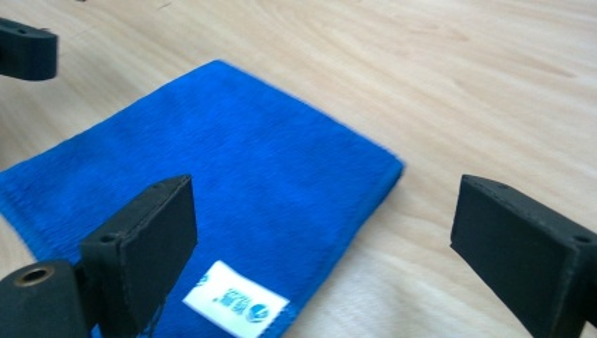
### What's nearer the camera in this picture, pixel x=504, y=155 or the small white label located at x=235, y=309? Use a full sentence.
Of the small white label located at x=235, y=309 and pixel x=504, y=155, the one nearer the lens is the small white label located at x=235, y=309.

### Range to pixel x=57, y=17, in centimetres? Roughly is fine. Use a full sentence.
From the viewpoint of this photo, pixel x=57, y=17 is 30 cm away.

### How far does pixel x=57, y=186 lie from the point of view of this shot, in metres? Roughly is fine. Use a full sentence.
Measured from the camera, pixel x=57, y=186 is 0.15 m away.

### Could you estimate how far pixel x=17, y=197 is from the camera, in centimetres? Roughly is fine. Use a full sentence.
Seen from the camera, pixel x=17, y=197 lies at a depth of 15 cm.

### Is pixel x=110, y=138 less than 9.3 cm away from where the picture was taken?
no

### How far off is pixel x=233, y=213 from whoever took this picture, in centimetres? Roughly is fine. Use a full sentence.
Pixel x=233, y=213 lies at roughly 15 cm from the camera.

